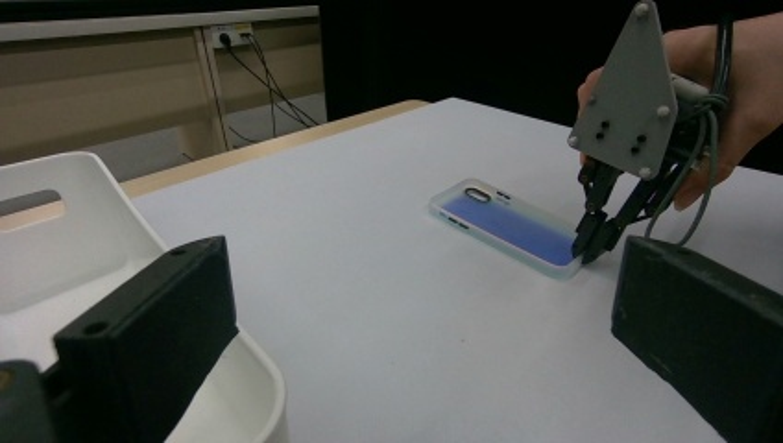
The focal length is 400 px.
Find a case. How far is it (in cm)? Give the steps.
Location: (506, 226)
Edges: (446, 192), (572, 255)
Size in pixels = √((572 − 446)² + (255 − 192)²) = 141 px
Physical size ≈ 14.1 cm
Distance = focal length × physical size ÷ size in pixels = 400 × 14.1 ÷ 141 = 40.0 cm
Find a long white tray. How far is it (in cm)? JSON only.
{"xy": [95, 185], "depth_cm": 28.1}
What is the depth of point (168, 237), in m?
0.350
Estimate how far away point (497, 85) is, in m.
1.105
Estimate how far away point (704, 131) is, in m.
0.212
